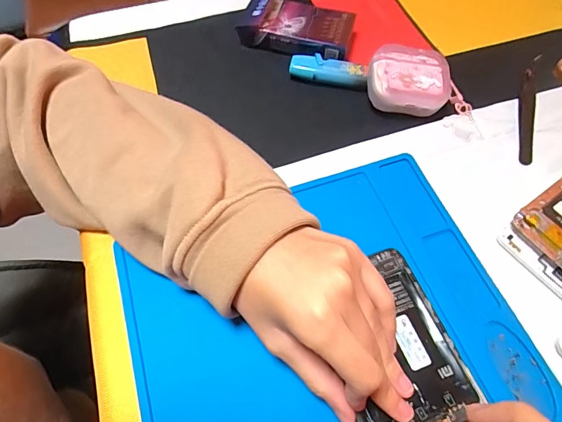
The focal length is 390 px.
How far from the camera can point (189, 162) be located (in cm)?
22.3

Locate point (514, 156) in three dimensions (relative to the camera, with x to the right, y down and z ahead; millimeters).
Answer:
(186, -44, 312)

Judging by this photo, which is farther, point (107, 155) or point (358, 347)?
point (107, 155)

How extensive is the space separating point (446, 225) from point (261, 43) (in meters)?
0.231

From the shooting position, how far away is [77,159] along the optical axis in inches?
9.94

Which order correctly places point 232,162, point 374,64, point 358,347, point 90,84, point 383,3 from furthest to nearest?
point 383,3
point 374,64
point 90,84
point 232,162
point 358,347

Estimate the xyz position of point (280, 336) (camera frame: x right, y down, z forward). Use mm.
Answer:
(0, 65, 205)

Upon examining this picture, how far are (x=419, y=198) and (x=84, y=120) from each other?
0.236m

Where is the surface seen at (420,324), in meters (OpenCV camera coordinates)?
(0.086, 0.069, 0.240)

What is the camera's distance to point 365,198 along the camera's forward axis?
0.291m

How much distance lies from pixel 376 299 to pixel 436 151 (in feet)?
0.503

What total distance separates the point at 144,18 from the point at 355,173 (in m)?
0.277

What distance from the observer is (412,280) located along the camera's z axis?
0.253 meters

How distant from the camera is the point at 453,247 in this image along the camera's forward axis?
271 mm

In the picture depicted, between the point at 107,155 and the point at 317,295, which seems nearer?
the point at 317,295

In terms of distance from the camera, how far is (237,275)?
203 mm

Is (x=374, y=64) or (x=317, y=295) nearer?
(x=317, y=295)

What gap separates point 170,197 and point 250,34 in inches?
8.50

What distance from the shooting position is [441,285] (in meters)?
0.259

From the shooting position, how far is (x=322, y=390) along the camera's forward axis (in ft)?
0.676

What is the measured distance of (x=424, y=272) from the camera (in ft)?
0.867

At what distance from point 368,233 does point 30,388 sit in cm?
26.6

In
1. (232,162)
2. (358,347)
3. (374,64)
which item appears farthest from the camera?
(374,64)
